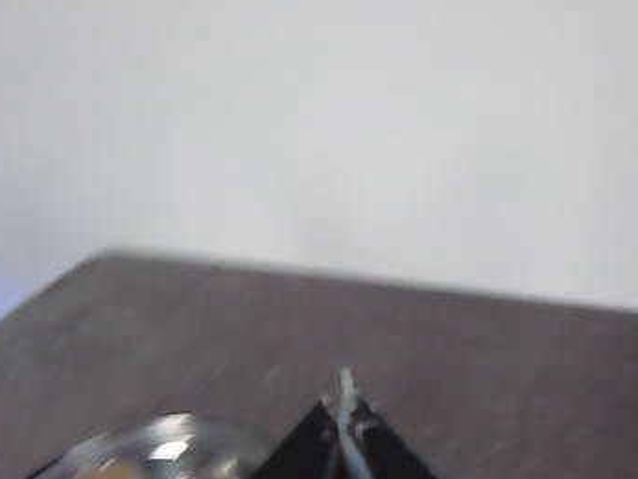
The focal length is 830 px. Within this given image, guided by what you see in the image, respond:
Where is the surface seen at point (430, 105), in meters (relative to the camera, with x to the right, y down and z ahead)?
(0.113, -0.135, 0.840)

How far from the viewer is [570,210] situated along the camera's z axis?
82.7 cm

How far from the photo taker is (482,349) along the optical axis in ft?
2.731

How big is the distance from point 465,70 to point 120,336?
0.500 metres

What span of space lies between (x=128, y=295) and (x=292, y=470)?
3.268 feet

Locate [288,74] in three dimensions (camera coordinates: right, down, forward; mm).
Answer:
(-33, -179, 904)

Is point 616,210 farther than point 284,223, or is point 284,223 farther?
point 284,223

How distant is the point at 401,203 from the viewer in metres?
0.925

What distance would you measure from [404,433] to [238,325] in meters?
0.285

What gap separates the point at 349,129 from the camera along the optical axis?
0.903 metres

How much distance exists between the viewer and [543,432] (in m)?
0.713

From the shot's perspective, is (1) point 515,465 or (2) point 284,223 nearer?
(1) point 515,465

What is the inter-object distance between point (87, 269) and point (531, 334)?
62.3 cm

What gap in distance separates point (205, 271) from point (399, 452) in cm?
99.5

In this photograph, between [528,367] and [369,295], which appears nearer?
[528,367]

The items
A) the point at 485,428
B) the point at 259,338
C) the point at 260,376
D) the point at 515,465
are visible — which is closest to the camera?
the point at 515,465

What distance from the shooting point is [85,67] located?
3.396ft

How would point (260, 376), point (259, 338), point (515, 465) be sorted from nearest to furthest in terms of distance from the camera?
point (515, 465) → point (260, 376) → point (259, 338)

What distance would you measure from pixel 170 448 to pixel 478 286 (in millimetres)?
456

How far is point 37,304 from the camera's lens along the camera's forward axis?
1.090m

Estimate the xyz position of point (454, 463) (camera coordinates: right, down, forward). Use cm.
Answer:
(11.5, 19.1, 70.1)

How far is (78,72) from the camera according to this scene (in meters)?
1.046

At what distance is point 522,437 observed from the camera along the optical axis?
71.1cm
